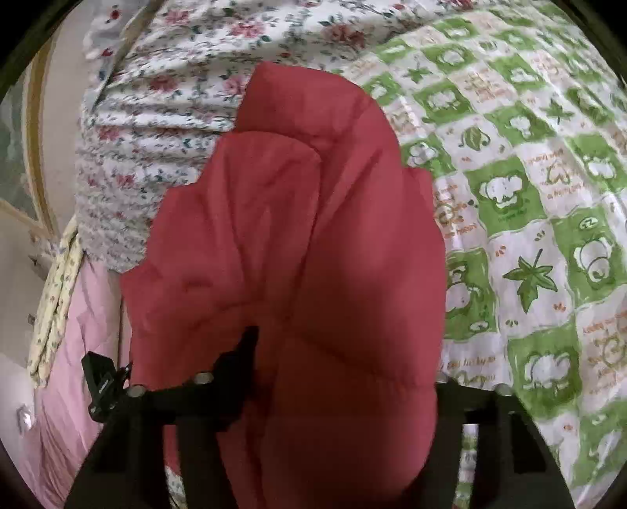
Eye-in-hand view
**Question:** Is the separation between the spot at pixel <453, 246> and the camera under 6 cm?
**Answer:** no

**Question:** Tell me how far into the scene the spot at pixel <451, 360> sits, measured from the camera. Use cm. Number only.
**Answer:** 9.9

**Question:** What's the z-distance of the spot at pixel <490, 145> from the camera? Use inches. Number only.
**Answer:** 4.2

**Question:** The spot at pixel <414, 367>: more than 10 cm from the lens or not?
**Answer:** no

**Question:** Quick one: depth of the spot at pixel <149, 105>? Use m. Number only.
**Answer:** 0.219

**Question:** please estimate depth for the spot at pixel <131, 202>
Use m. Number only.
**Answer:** 0.362

